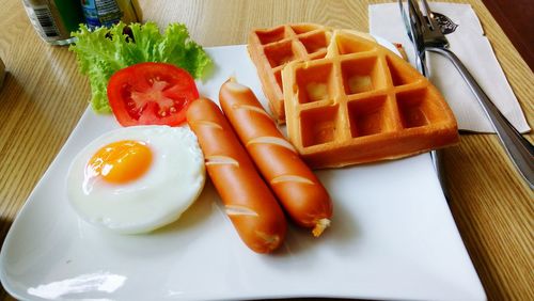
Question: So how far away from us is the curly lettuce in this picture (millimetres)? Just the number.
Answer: 410

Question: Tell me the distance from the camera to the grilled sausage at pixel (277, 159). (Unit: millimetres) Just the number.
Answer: 312

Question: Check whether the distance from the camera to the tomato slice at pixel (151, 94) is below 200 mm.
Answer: No.

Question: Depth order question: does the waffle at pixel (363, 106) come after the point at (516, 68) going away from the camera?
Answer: No.

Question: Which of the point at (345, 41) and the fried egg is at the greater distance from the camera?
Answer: point at (345, 41)

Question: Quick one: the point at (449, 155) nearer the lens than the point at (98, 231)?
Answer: No.

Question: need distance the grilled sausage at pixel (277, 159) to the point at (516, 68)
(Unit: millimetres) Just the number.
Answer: 232

